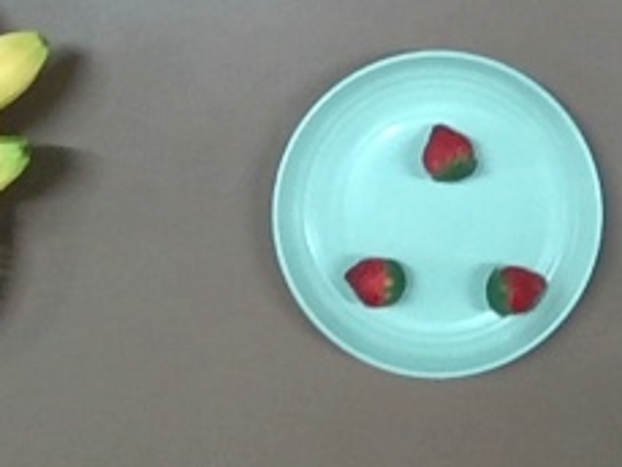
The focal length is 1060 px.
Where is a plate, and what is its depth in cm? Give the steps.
Position in the image: (332, 291)
Edge pixels: (270, 215), (604, 215)
Apparent size = 604 - 270 = 334 px
Physical size ≈ 20.2 cm
Distance from the camera = focal length * physical size / apparent size = 1060 * 20.2 / 334 = 64.1 cm
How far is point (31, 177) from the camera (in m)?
0.668
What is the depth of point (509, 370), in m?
0.666
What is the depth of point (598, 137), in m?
0.650
